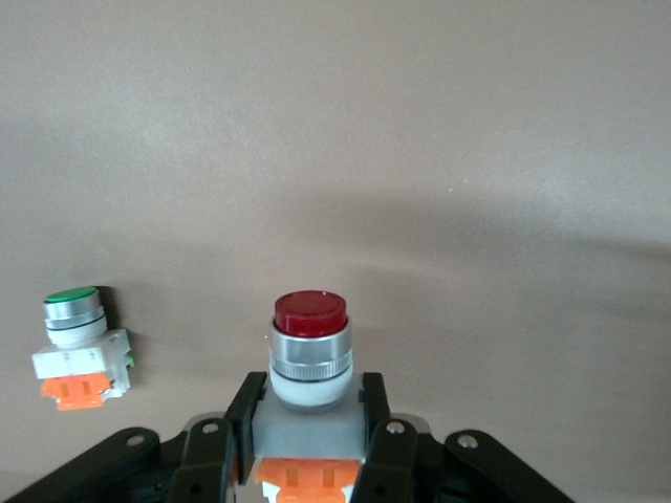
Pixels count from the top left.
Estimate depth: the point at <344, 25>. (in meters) approximately 0.212 meters
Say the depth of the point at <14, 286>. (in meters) approximately 0.233 meters
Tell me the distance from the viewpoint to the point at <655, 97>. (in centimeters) approximately 22.5 centimeters
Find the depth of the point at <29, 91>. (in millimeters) approximately 213 millimeters
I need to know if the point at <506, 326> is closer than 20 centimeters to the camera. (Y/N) N
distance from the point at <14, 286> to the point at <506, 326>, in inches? approximately 11.5 inches
